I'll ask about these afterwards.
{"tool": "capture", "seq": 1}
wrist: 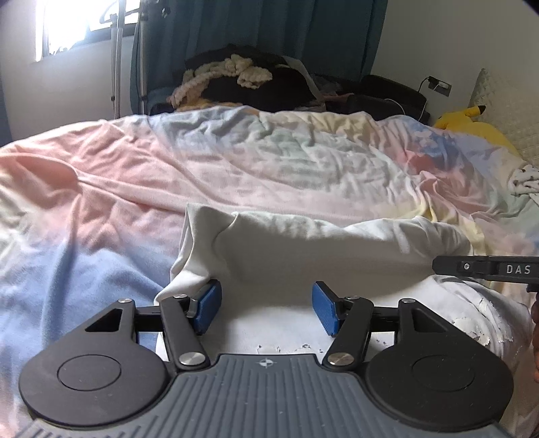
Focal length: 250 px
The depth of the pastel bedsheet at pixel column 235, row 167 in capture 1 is 35.2 cm.
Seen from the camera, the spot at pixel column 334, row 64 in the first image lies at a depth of 151.2 cm.
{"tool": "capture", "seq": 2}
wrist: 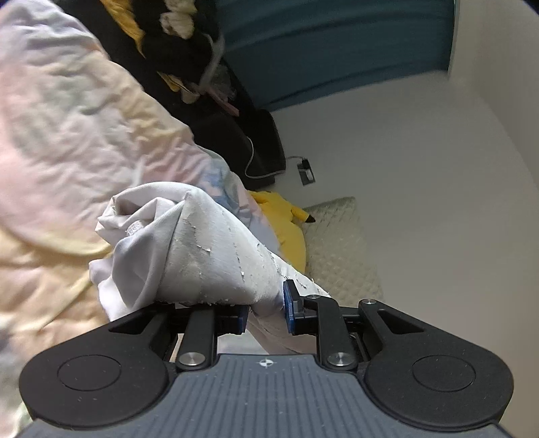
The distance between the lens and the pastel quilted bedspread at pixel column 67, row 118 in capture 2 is 27.3 cm.
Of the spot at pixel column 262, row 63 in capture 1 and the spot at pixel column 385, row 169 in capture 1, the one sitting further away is the spot at pixel column 262, row 63 in capture 1.
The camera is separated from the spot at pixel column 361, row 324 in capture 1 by 7.9 cm.
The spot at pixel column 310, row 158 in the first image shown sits 42.3 cm from the camera.
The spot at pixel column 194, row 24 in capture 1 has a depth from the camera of 103.3 cm.
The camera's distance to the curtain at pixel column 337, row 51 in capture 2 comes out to 138.9 cm.
